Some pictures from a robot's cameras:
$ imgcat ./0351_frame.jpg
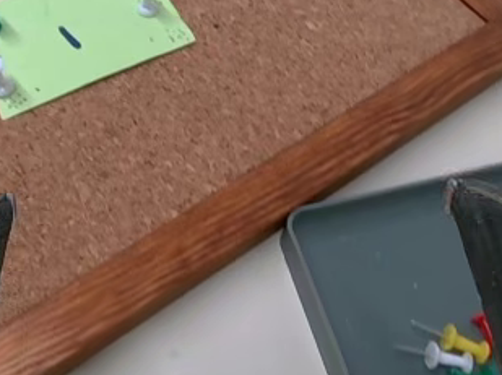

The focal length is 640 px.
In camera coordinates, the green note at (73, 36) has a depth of 9 in.
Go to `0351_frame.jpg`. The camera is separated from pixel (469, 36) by 10 in.
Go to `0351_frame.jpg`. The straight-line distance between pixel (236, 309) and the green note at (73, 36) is 4 in.
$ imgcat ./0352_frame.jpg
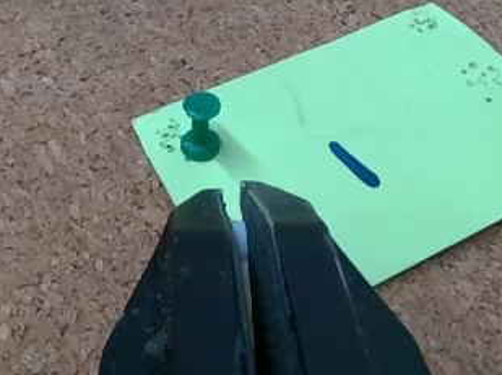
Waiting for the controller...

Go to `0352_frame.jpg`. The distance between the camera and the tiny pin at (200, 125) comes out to 5 in.
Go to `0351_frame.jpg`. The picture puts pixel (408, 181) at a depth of 9 in.
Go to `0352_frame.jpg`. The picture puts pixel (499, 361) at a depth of 4 in.
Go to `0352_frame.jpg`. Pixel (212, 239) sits 3 in from the camera.
